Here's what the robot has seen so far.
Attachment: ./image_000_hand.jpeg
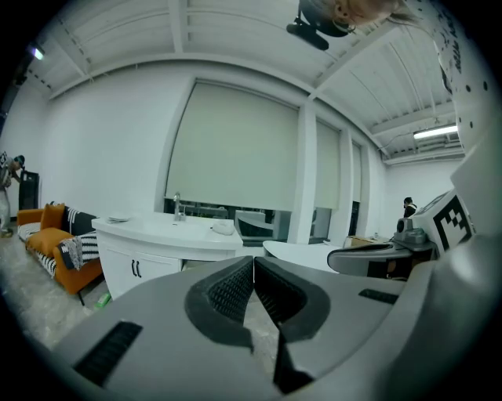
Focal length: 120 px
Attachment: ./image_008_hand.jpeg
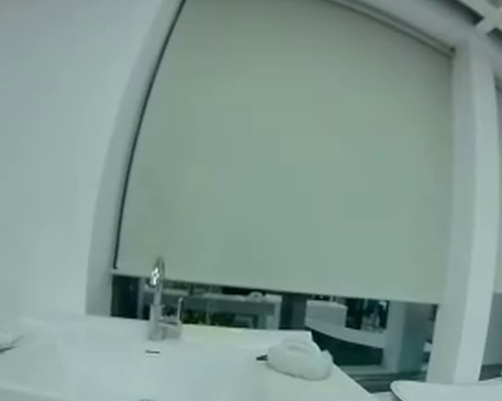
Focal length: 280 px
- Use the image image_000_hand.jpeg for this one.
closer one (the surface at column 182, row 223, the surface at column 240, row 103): surface at column 182, row 223
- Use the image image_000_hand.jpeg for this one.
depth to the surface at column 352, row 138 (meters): 1.75
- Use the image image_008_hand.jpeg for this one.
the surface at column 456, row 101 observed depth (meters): 1.34
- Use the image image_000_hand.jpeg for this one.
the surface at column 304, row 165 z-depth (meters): 1.37
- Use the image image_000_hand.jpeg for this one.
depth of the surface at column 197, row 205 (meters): 1.75
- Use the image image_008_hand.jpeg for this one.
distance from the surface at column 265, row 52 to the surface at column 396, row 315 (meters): 1.63
